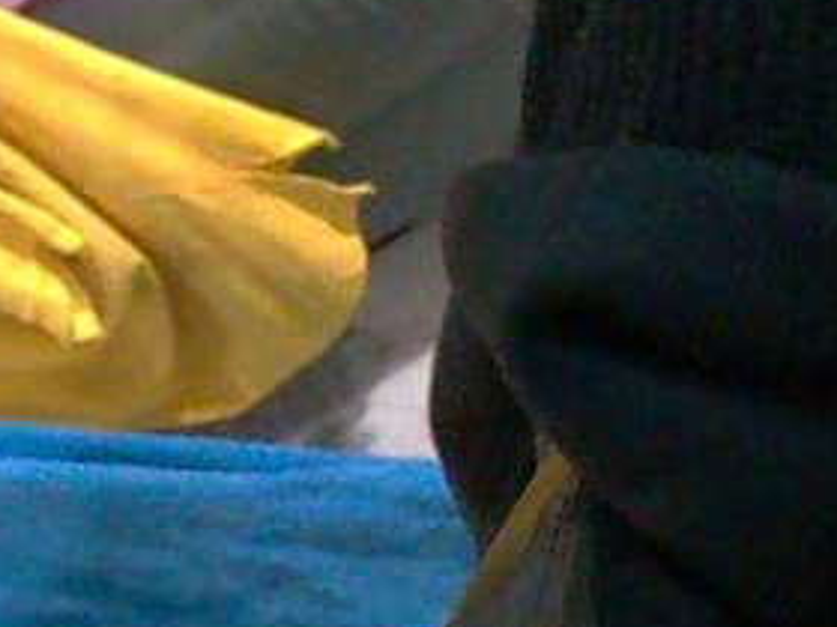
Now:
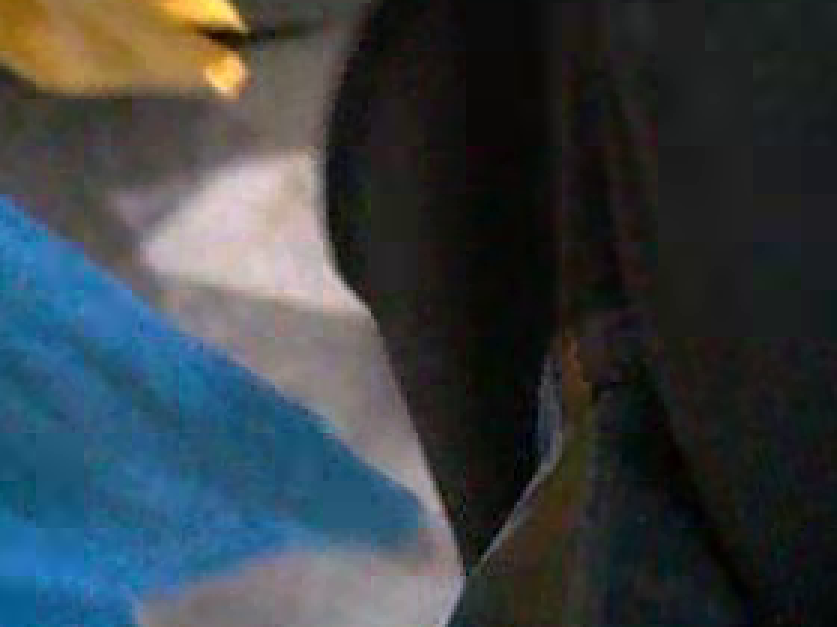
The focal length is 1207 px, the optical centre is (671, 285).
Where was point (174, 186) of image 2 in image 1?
[343, 417]
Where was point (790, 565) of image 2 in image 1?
on the gripper
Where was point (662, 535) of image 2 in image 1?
on the gripper
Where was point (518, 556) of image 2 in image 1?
on the gripper
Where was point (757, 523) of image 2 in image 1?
on the gripper
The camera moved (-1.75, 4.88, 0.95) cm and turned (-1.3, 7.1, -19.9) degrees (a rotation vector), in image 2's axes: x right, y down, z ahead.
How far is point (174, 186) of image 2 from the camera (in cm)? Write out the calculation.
Match in image 1: (343, 417)
Lens distortion: small
Corrected for the turn = (343, 417) rotated by (1.3, -7.1, 19.9) degrees = (157, 244)
Disparity in y = 244 − 186 = 58 px
Pixels from centre = 244 − 285 = -41 px
Depth = (focal length × move down − pixels from centre × move ahead) / disparity = (1207 × 4.88 − (-41) × 0.95) / 58 = (5890.16 − (-38.95)) / 58 = 5929.11 / 58 = 102.2 cm
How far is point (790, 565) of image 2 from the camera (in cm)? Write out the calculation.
Match in image 1: it moves with the camera, so can't triangulate
Estimated depth ≈ 6.3 cm
